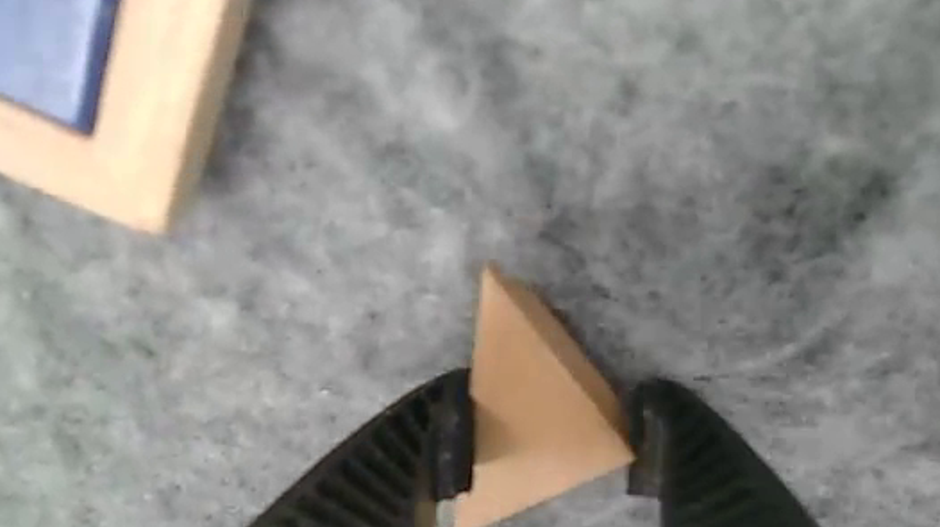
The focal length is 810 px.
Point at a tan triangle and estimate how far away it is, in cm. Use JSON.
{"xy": [547, 411], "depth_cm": 10.9}
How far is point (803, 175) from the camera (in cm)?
10.2
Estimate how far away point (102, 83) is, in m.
0.091
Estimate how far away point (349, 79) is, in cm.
9.9
